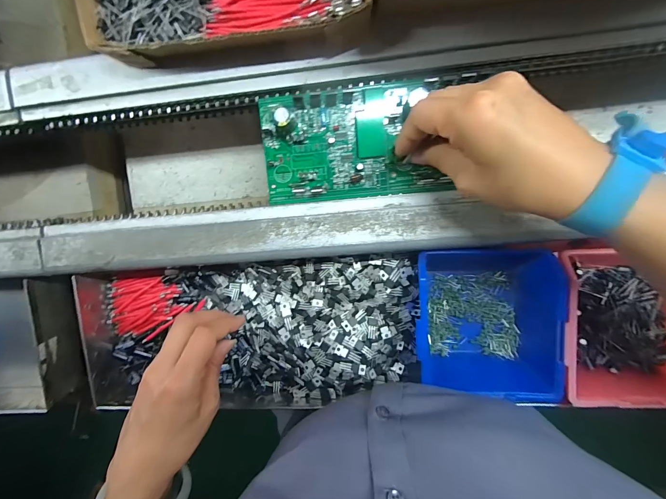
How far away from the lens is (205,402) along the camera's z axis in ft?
0.848

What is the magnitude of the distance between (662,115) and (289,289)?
17.77 inches

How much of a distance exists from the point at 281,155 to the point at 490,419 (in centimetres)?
26.8

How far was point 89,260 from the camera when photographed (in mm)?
293

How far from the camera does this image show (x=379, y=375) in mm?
338

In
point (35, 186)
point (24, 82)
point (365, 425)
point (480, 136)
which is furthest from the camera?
point (35, 186)

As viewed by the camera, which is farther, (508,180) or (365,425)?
(365,425)

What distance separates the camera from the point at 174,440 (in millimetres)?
235

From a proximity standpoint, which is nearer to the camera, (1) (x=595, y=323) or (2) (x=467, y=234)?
(2) (x=467, y=234)

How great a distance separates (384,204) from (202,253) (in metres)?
0.173

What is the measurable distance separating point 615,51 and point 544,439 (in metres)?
0.303

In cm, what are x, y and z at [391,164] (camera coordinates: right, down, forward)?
(5.1, -7.6, 27.7)

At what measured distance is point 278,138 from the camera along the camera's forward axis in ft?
0.917

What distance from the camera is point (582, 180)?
0.171m

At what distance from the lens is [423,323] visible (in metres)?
0.284

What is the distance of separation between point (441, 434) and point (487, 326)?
0.145m

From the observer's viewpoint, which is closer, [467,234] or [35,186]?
[467,234]

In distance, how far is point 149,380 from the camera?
23.6cm

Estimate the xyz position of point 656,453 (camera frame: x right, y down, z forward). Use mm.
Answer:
(321, 202, 326)

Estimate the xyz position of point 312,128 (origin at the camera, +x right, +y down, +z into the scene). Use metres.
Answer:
(-0.019, -0.110, 0.276)

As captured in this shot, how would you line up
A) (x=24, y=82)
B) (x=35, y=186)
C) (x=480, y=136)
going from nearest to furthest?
1. (x=480, y=136)
2. (x=24, y=82)
3. (x=35, y=186)

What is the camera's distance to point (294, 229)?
27.9 centimetres

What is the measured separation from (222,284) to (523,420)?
0.297 meters
